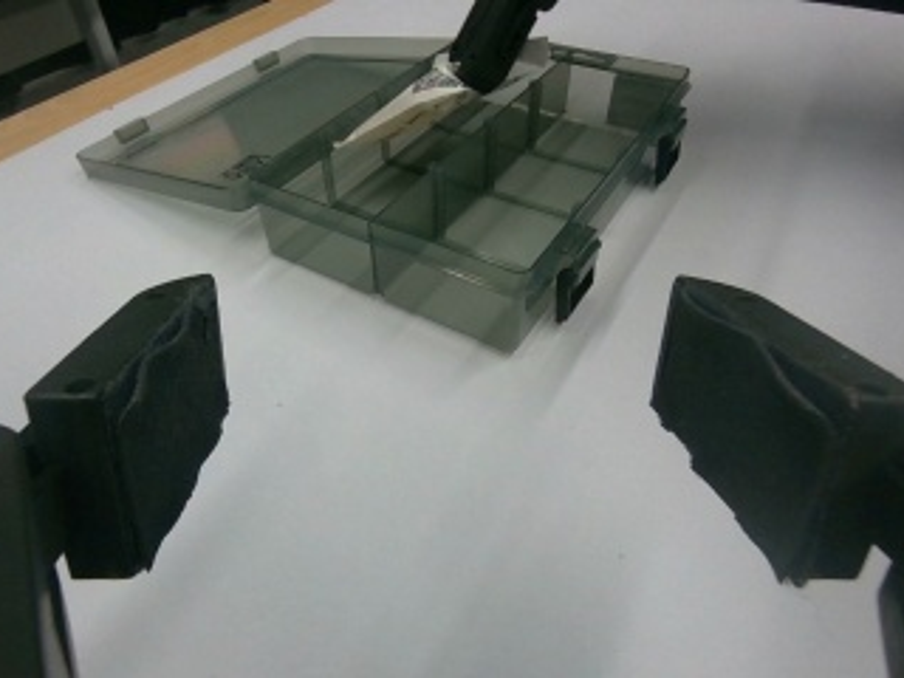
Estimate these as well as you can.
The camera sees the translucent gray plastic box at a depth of 11.7 inches.
